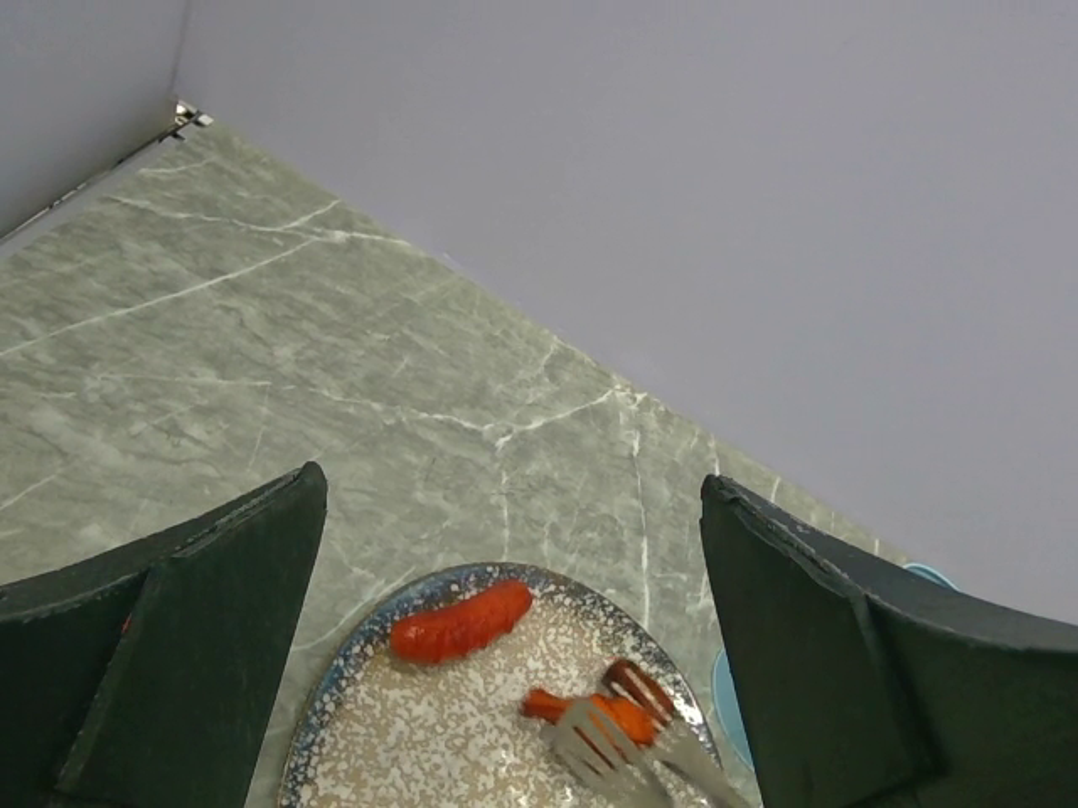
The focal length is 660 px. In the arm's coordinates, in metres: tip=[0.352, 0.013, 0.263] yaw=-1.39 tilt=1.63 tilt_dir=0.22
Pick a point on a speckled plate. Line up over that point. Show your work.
Speckled plate: pixel (394, 733)
Spot straight below the gripper: (240, 757)
Gap right in the picture: about 0.069 m
Gap up in the picture: about 0.020 m
Picture right, in the arm's axes = (cos(yaw), sin(yaw)) = (cos(-1.39), sin(-1.39)) = (0.180, -0.984)
Picture up, in the arm's axes = (-sin(yaw), cos(yaw)) = (0.984, 0.180)
Move = gap right * picture right + gap up * picture up = 0.069 * (0.180, -0.984) + 0.020 * (0.984, 0.180) = (0.032, -0.064) m
Goal = tip + move = (0.352, 0.013) + (0.032, -0.064) = (0.384, -0.051) m
Length of the move = sqrt(0.032^2 + (-0.064)^2) = 0.072 m
Lined up before moving (within 0.02 m)? 0.072 >= 0.02, so no
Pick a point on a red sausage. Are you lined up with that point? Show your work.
Red sausage: pixel (440, 635)
Spot straight below the gripper: (240, 757)
Gap right in the picture: about 0.076 m
Gap up in the picture: about 0.063 m
Picture right, in the arm's axes = (cos(yaw), sin(yaw)) = (cos(-1.39), sin(-1.39)) = (0.180, -0.984)
Picture up, in the arm's axes = (-sin(yaw), cos(yaw)) = (0.984, 0.180)
Move = gap right * picture right + gap up * picture up = 0.076 * (0.180, -0.984) + 0.063 * (0.984, 0.180) = (0.076, -0.063) m
Goal = tip + move = (0.352, 0.013) + (0.076, -0.063) = (0.428, -0.050) m
Length of the move = sqrt(0.076^2 + (-0.063)^2) = 0.099 m
Lined up (within 0.02 m)? 0.099 >= 0.02, so no
